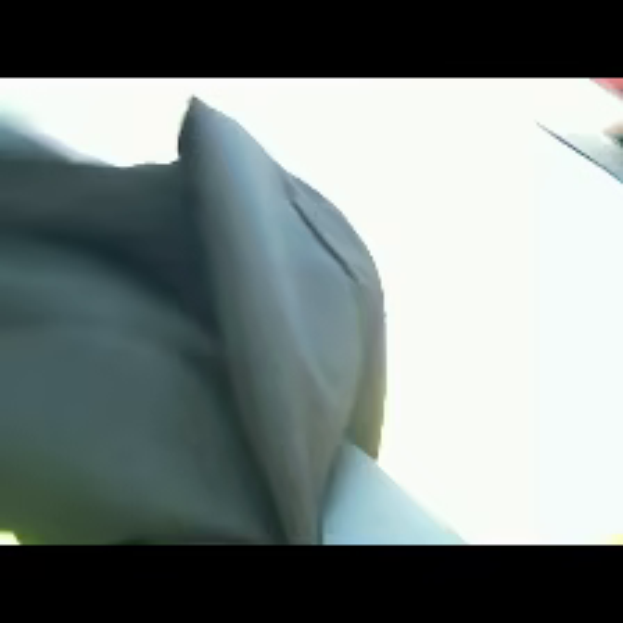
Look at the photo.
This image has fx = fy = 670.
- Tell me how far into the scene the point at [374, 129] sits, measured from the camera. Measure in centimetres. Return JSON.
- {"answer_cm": 75.6}
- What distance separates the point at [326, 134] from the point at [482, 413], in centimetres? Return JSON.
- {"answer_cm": 33.8}
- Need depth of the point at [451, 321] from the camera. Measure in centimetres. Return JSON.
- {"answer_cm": 72.8}
